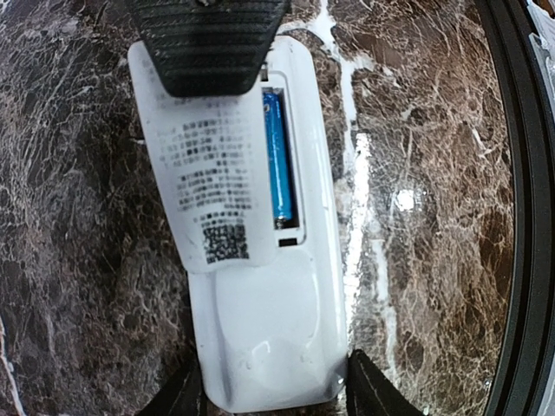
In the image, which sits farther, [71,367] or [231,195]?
[71,367]

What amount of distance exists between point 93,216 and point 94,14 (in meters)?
0.110

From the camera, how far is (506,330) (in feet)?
0.350

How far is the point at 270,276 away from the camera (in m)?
0.082

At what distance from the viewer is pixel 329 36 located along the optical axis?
12.2 centimetres

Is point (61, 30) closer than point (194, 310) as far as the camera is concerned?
No

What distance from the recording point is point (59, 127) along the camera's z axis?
0.343 ft

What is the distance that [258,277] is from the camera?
8.2 centimetres

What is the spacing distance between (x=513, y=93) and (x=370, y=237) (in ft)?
0.458

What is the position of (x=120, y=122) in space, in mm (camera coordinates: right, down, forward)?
(-61, -35, 107)

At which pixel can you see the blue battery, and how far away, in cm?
(279,160), 9.0 cm

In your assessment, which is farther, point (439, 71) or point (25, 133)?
point (439, 71)

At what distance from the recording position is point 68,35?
0.112 m

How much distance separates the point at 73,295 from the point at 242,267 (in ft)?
0.236

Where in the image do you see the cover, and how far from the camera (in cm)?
(204, 165), 5.8 cm

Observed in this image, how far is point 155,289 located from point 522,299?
17.2cm

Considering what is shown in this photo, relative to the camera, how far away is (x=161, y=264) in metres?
0.100

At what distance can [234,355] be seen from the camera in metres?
0.080

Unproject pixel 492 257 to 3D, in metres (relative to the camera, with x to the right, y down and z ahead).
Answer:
(0.105, 0.023, 0.111)
